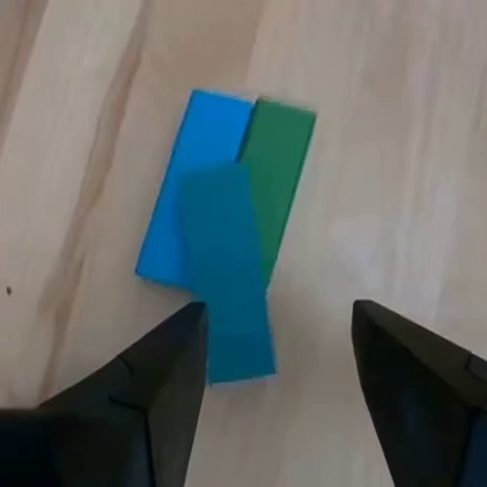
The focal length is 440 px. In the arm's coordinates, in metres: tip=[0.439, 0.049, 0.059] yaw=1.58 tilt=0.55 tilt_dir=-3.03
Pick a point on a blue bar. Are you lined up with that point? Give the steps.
Blue bar: pixel (195, 177)
Where the gripper would land: (276, 321)
Offset right in the picture ~ -0.027 m
Offset up in the picture ~ 0.048 m
Picture right, in the arm's axes = (cos(yaw), sin(yaw)) = (cos(1.58), sin(1.58)) = (-0.009, 1.000)
Picture up, in the arm's axes = (-sin(yaw), cos(yaw)) = (-1.000, -0.009)
Move = offset right * picture right + offset up * picture up = -0.027 * (-0.009, 1.000) + 0.048 * (-1.000, -0.009) = (-0.048, -0.027) m
Goal = tip + move = (0.439, 0.049) + (-0.048, -0.027) = (0.391, 0.022) m
Length of the move = sqrt((-0.048)**2 + (-0.027)**2) = 0.055 m
Lined up (within 0.02 m)? 0.055 >= 0.02, so no
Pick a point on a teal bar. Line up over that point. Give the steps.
Teal bar: pixel (232, 290)
Where the gripper would land: (276, 321)
Offset right in the picture ~ -0.014 m
Offset up in the picture ~ 0.010 m
Picture right, in the arm's axes = (cos(yaw), sin(yaw)) = (cos(1.58), sin(1.58)) = (-0.009, 1.000)
Picture up, in the arm's axes = (-sin(yaw), cos(yaw)) = (-1.000, -0.009)
Move = offset right * picture right + offset up * picture up = -0.014 * (-0.009, 1.000) + 0.010 * (-1.000, -0.009) = (-0.010, -0.014) m
Goal = tip + move = (0.439, 0.049) + (-0.010, -0.014) = (0.429, 0.035) m
Length of the move = sqrt((-0.010)**2 + (-0.014)**2) = 0.017 m
Lined up to begin with (within 0.02 m)? 0.017 < 0.02, so yes
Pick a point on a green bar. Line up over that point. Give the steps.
Green bar: pixel (282, 156)
Where the gripper would land: (276, 321)
Offset right in the picture ~ 0.004 m
Offset up in the picture ~ 0.060 m
Picture right, in the arm's axes = (cos(yaw), sin(yaw)) = (cos(1.58), sin(1.58)) = (-0.009, 1.000)
Picture up, in the arm's axes = (-sin(yaw), cos(yaw)) = (-1.000, -0.009)
Move = offset right * picture right + offset up * picture up = 0.004 * (-0.009, 1.000) + 0.060 * (-1.000, -0.009) = (-0.060, 0.003) m
Goal = tip + move = (0.439, 0.049) + (-0.060, 0.003) = (0.379, 0.052) m
Length of the move = sqrt((-0.060)**2 + 0.003**2) = 0.060 m
Lined up to begin with (within 0.02 m)? 0.060 >= 0.02, so no
